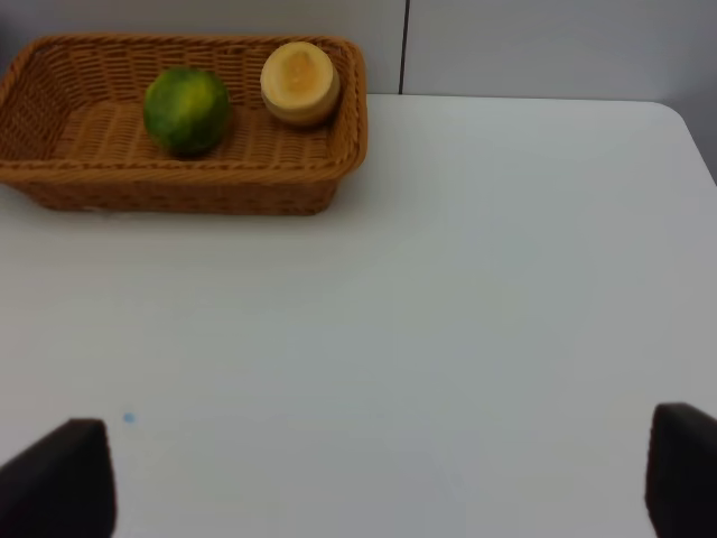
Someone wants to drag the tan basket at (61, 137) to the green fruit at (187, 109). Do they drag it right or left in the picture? right
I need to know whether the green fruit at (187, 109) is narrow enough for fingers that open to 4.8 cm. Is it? no
